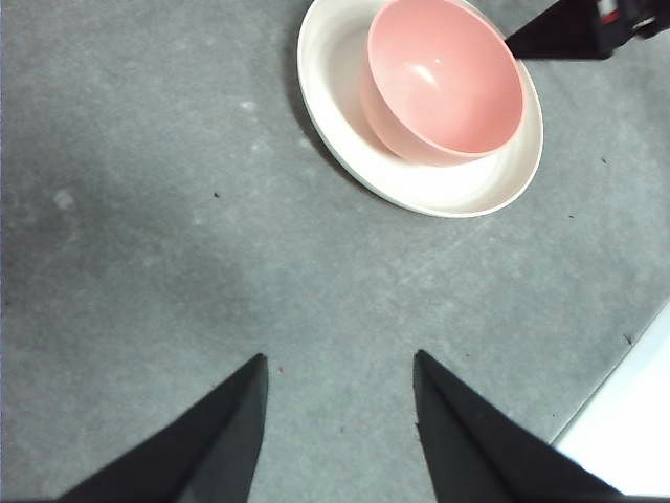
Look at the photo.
- The surface at (225, 318) or the plate at (419, 188), farther from camera?
A: the surface at (225, 318)
B: the plate at (419, 188)
- B
- The surface at (107, 393) or the surface at (556, 282), farther from camera?
A: the surface at (107, 393)
B: the surface at (556, 282)
- B
- The surface at (468, 81) or the surface at (229, 283), farther from camera?
A: the surface at (468, 81)
B: the surface at (229, 283)
- A
- The surface at (482, 439) or the white floor strip at (633, 420), farther from camera?
A: the surface at (482, 439)
B: the white floor strip at (633, 420)
- B
- Report the depth value at the bowl at (445, 79).
A: 1.27 m
B: 0.37 m
C: 0.69 m
- B
- Please report the distance between the lens and the surface at (546, 129).
A: 3.53 m
B: 0.42 m
C: 1.74 m
D: 0.85 m
- B
- For the log: distance between the white floor strip at (633, 420) and the plate at (419, 188)?
A: 0.24 m
B: 0.44 m
- A
